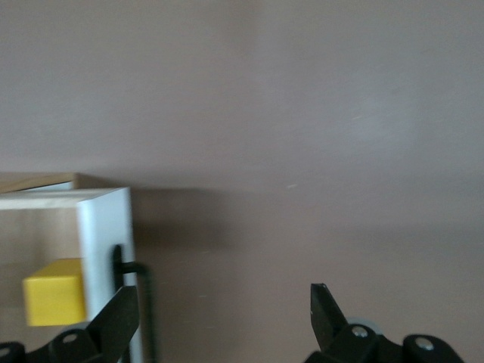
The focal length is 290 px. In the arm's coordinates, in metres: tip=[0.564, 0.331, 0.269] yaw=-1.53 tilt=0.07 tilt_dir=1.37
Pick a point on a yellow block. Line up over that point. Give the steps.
Yellow block: at (54, 289)
Spot straight below the gripper: (246, 205)
Offset right in the image: about -0.180 m
Offset up in the image: about -0.053 m
Image right, in the arm's axes = (cos(yaw), sin(yaw)) = (cos(-1.53), sin(-1.53)) = (0.041, -0.999)
Image up, in the arm's axes = (-sin(yaw), cos(yaw)) = (0.999, 0.041)
Move = offset right * image right + offset up * image up = -0.180 * (0.041, -0.999) + (-0.053) * (0.999, 0.041) = (-0.060, 0.178) m
Target = tip + move = (0.564, 0.331) + (-0.060, 0.178) = (0.504, 0.509) m
Length of the move = sqrt((-0.060)^2 + 0.178^2) = 0.188 m
Lined up to begin with (within 0.02 m)? 0.188 >= 0.02, so no
